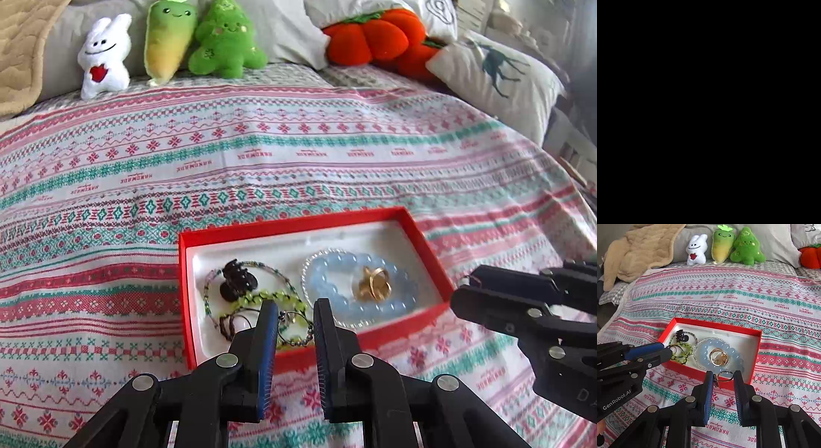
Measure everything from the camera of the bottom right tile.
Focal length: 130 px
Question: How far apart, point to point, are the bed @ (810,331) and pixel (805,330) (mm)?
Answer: 13 mm

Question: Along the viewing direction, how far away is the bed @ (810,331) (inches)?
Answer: 8.9 in

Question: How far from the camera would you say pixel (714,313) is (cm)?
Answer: 29.9 cm

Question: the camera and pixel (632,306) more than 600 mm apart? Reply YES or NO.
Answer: NO

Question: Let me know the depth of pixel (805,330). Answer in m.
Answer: 0.231 m

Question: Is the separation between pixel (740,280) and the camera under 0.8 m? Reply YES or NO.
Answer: YES

